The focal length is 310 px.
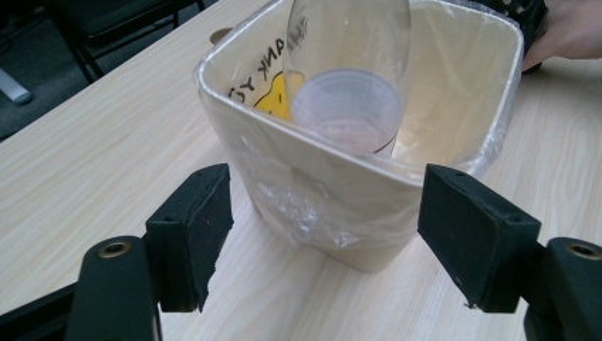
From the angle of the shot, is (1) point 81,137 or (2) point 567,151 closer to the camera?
(2) point 567,151

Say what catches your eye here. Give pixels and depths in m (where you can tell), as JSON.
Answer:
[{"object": "bin", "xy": [284, 176], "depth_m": 0.173}, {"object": "bottle", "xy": [351, 85]}]

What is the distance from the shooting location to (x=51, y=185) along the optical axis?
1.014ft

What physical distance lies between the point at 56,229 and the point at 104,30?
849mm

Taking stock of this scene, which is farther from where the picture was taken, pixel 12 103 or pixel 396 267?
pixel 12 103

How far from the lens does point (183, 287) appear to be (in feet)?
0.238

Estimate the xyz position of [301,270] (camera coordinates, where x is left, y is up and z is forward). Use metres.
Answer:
(0.000, -0.082, 0.254)

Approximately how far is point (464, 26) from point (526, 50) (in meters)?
0.162

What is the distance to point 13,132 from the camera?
1213 millimetres

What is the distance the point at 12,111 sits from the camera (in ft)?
4.206

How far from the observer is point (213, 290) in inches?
9.69

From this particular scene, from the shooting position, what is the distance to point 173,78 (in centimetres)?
40.1

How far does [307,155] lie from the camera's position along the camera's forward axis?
0.494ft

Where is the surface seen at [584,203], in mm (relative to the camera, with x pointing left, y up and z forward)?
(-259, -30, 280)

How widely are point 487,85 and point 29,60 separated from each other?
1983 mm

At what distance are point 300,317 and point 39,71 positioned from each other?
1805mm

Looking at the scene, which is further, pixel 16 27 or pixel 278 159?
pixel 16 27

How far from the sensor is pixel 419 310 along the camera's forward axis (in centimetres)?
23.4
